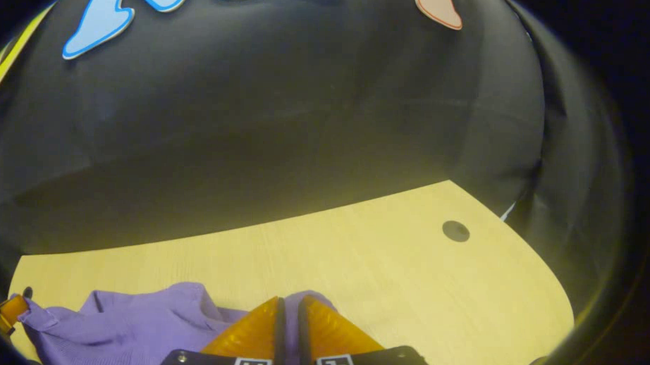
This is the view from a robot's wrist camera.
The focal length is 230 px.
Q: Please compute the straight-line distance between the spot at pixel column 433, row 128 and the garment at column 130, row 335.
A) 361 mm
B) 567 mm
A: B)
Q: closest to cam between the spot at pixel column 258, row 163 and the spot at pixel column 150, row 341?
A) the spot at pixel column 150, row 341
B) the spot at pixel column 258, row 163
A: A)
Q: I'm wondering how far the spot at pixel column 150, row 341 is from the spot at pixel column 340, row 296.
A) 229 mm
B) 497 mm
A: A)
